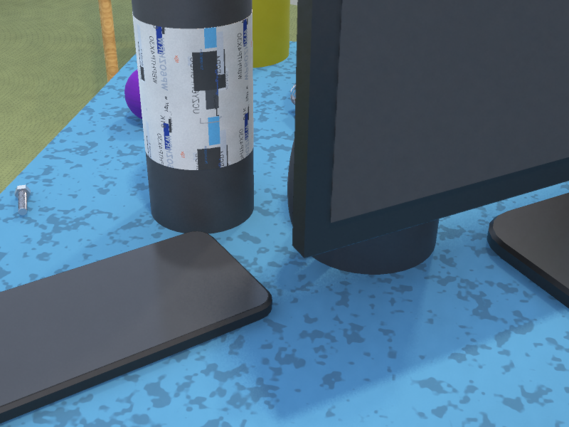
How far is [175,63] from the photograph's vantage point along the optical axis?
0.361 meters

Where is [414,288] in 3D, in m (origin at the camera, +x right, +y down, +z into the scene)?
(0.065, 0.037, 0.372)

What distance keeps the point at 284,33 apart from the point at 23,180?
0.274m

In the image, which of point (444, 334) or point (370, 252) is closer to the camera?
point (444, 334)

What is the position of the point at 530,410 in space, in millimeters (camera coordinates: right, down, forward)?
(100, 80, 303)

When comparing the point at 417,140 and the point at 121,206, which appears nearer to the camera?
the point at 417,140

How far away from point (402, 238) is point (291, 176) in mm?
78

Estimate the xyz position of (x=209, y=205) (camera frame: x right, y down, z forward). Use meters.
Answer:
(-0.040, -0.004, 0.403)

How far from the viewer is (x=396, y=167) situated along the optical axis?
0.238m

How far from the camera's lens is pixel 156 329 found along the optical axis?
1.084 feet

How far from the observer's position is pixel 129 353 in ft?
1.039

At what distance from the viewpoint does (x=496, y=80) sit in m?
0.241

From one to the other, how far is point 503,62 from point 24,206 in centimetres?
28.8

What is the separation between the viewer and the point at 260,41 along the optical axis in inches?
24.57

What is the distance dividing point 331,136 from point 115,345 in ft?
0.506

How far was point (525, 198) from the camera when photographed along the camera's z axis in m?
0.450

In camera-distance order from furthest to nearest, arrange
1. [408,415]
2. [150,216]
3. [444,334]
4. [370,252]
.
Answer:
[150,216] > [370,252] > [444,334] > [408,415]

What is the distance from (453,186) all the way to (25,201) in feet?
0.886

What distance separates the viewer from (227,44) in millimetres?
363

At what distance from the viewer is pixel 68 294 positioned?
0.351m

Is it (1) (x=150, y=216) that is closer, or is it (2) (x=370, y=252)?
(2) (x=370, y=252)

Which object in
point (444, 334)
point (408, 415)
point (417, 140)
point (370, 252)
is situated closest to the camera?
point (417, 140)

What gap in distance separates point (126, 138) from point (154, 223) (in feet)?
0.378
